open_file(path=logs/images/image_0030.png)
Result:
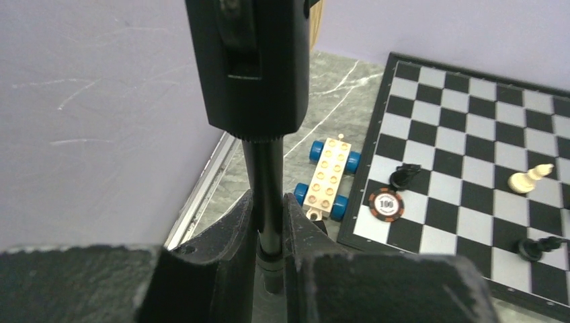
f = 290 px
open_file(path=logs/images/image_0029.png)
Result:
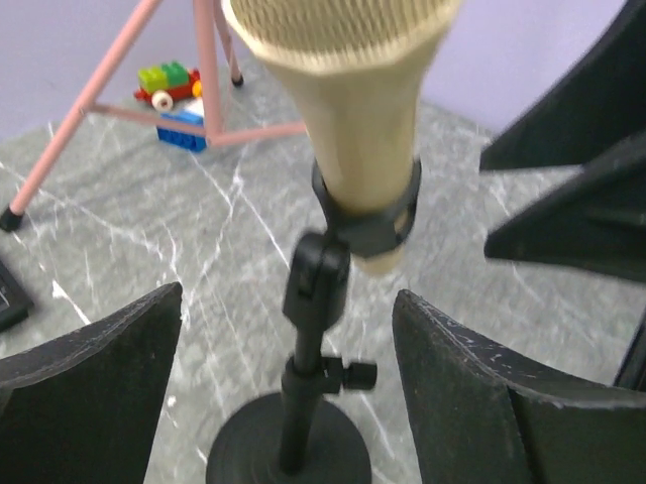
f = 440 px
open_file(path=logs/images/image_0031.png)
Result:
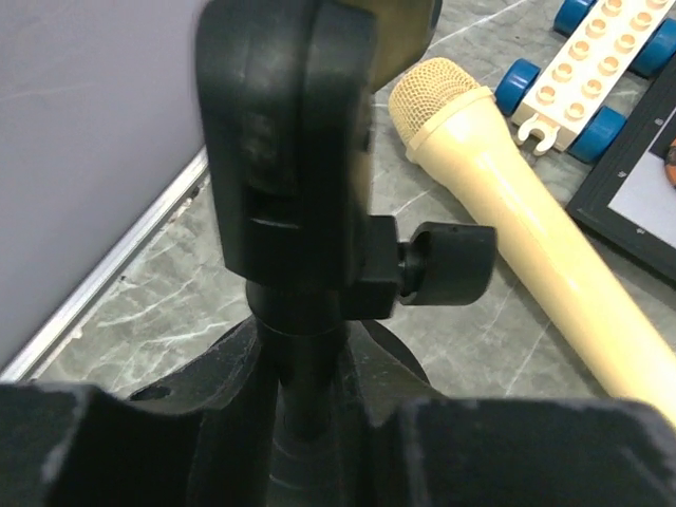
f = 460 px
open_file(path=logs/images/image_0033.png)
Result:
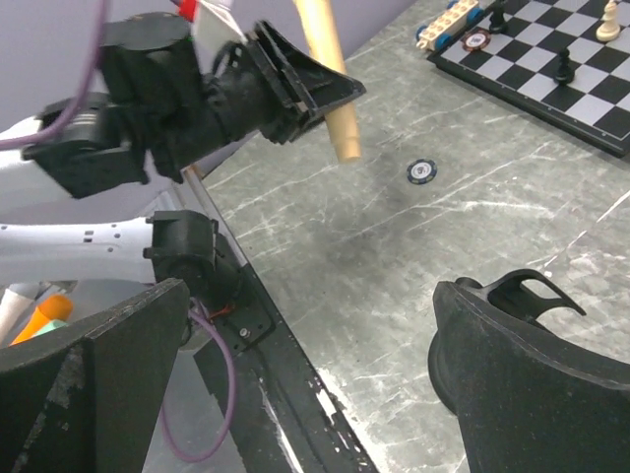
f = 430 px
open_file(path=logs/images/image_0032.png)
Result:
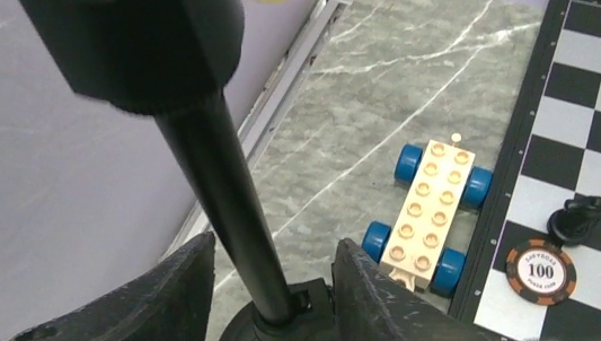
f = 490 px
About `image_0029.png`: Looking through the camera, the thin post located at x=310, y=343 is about 17.9 cm away.
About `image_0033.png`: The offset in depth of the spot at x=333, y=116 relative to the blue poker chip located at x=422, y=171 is -13.0 cm.
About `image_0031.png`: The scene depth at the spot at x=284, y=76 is 6.3 cm.
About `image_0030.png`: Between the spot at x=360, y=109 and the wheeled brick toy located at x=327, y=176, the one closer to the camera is the wheeled brick toy located at x=327, y=176.
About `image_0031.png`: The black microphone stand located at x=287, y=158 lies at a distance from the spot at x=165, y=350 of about 19.5 cm.
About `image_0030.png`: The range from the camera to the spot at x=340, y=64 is 47.6 cm.
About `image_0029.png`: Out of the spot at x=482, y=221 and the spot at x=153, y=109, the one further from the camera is the spot at x=153, y=109.
